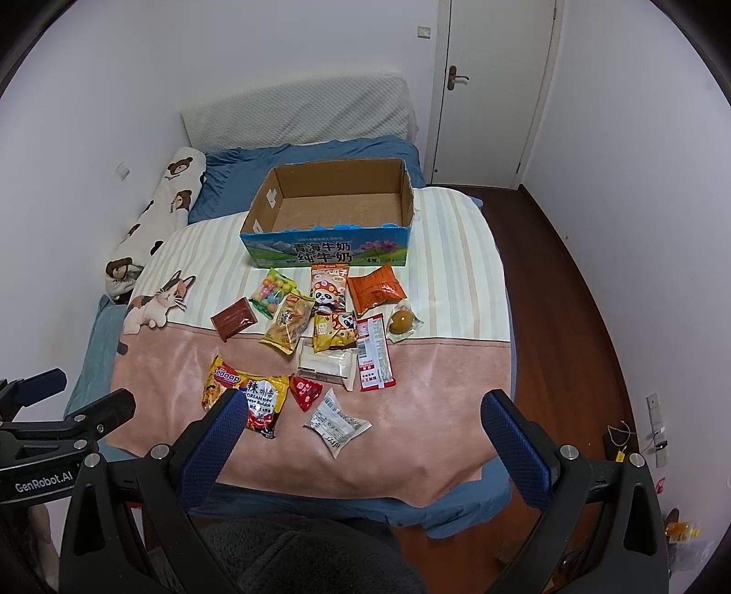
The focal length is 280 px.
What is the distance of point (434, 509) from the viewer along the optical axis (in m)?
0.53

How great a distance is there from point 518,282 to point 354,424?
1351 mm

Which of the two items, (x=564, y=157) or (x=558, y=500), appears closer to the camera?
(x=558, y=500)

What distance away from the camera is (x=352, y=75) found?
1.08m

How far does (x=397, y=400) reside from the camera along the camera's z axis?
441 millimetres

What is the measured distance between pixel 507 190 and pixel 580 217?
735 millimetres

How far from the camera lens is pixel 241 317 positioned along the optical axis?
50.9 cm

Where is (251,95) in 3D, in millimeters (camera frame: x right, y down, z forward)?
(-646, -1180, 1099)

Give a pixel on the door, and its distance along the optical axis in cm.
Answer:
(495,87), 115.8 cm

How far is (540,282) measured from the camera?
4.619 feet

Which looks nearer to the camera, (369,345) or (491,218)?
(369,345)

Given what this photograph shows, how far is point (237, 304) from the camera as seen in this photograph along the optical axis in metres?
0.52

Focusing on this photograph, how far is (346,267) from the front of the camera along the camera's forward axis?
0.55 metres

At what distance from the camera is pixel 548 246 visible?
1.56 metres

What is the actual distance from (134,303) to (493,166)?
2.15 m

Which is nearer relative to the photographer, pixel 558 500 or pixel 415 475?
pixel 558 500

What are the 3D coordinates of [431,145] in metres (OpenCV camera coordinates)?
(0.403, -1.080, 1.576)

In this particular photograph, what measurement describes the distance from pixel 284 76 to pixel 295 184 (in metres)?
1.05
